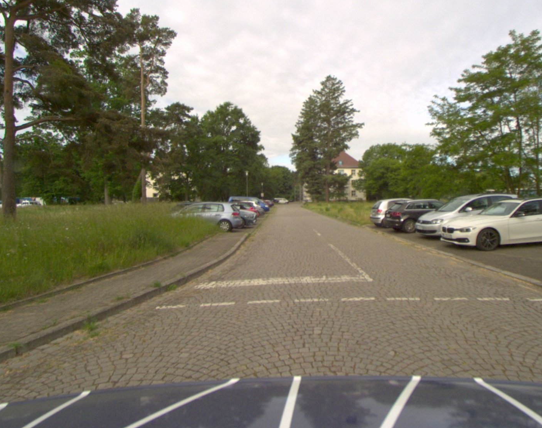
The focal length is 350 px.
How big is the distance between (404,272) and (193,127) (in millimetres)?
61298

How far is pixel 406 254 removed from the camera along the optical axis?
1038cm

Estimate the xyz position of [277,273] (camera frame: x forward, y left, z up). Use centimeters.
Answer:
(812, -19, -135)

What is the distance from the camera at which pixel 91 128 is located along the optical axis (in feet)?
60.7

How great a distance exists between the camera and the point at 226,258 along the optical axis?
1018 centimetres

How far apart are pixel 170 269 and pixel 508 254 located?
361 inches

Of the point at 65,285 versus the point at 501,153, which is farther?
the point at 501,153

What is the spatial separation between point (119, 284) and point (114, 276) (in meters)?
0.29

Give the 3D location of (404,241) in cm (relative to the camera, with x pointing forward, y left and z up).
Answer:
(1353, -527, -107)

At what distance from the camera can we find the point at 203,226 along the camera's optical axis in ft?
48.5

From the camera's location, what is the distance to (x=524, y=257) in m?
9.05

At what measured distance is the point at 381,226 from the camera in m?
19.0

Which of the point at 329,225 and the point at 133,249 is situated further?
the point at 329,225

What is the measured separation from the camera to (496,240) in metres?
9.37

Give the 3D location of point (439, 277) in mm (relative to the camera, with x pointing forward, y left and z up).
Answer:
(7274, -3600, -1342)

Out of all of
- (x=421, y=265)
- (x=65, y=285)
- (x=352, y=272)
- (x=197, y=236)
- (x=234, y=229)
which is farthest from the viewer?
(x=234, y=229)

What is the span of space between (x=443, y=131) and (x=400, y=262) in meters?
14.6

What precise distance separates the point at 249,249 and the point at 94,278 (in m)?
5.91

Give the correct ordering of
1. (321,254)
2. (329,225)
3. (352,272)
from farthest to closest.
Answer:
(329,225) > (321,254) > (352,272)

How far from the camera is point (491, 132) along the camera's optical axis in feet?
56.8

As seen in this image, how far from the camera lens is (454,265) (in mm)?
8956

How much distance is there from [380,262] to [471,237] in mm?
2867
